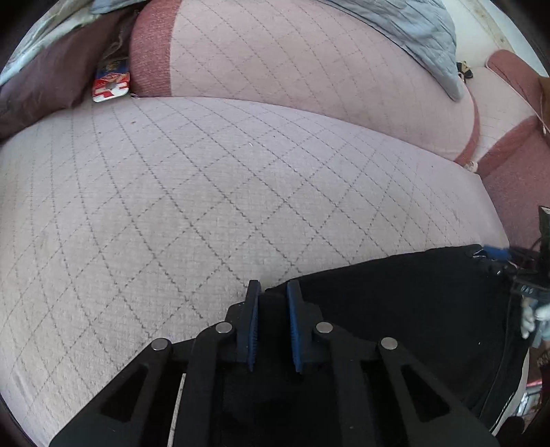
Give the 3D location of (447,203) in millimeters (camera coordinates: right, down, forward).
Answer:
(269, -40, 241)

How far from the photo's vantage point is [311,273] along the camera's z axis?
143 mm

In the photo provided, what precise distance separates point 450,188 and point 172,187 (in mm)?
411

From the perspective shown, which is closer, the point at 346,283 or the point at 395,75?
the point at 346,283

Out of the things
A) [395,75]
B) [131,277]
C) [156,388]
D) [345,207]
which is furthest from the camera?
[395,75]

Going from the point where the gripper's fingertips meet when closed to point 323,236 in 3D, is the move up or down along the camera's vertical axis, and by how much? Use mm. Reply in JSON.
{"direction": "up", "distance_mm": 29}

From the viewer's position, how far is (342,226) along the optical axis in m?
0.170

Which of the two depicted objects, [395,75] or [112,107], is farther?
[395,75]

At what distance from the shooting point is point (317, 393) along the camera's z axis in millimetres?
88

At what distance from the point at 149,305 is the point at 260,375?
0.253ft

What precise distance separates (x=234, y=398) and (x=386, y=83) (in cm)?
44.4

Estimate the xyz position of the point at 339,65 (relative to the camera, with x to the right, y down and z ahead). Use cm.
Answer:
(10.3, -25.9, 24.5)

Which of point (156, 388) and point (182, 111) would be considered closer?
point (156, 388)

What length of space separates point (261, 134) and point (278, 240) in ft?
0.406

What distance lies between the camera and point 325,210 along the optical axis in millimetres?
173

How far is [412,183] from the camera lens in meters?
0.235

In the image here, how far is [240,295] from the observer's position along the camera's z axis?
125 millimetres

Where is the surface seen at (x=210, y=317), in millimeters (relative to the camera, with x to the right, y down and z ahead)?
(-38, 53, 114)

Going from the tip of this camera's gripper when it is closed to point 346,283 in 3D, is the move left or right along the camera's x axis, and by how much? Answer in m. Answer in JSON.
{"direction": "right", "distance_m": 0.051}

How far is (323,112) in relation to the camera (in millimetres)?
312

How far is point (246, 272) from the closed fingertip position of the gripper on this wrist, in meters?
0.019

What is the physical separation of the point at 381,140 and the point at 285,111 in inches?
6.17

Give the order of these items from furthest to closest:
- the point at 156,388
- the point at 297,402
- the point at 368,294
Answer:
the point at 368,294 > the point at 297,402 > the point at 156,388

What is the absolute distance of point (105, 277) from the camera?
0.105 metres

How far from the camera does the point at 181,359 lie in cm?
6.2

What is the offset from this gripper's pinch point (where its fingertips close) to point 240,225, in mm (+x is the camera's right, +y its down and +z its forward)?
(-24, -38, 19)

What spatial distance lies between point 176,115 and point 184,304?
8.04 inches
